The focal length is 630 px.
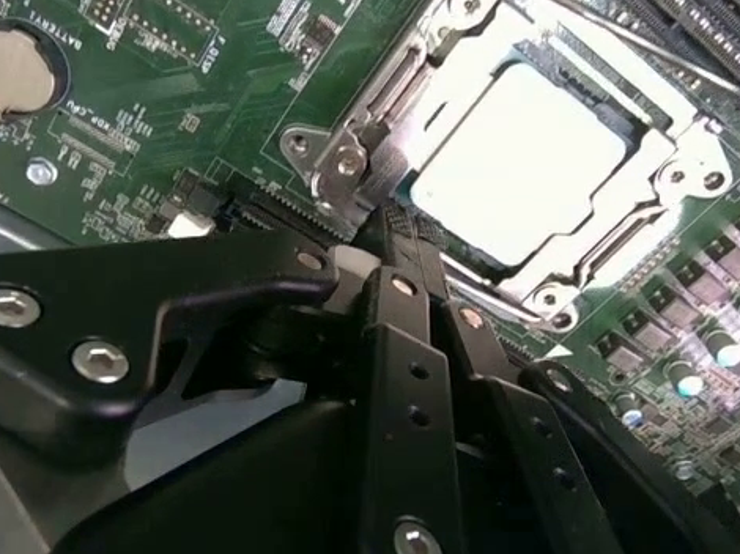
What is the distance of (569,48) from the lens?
0.477 feet

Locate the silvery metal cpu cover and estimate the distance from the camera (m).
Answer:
(545,90), 0.145 m

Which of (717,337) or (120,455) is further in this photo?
(717,337)

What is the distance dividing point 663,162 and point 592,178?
0.018 m

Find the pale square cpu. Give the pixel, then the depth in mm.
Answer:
(521, 162), 155 mm

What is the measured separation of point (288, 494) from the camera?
70 millimetres

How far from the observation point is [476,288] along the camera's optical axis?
180 millimetres

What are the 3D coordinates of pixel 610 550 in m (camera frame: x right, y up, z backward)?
(0.029, -0.033, -0.075)

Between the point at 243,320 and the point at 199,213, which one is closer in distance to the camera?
the point at 243,320

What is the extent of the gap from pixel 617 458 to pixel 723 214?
0.100 meters

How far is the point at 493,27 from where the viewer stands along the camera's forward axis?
13.9 centimetres

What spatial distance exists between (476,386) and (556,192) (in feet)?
0.248

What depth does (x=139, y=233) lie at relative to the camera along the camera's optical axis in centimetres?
17.4

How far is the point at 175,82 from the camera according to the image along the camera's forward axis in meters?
0.152

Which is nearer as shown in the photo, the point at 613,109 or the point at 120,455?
the point at 120,455

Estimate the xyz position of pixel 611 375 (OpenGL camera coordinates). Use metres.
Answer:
(0.077, -0.031, -0.201)

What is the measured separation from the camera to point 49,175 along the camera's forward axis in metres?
0.163

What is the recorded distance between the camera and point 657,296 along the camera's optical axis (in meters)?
0.183

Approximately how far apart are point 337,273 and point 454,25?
2.62 inches
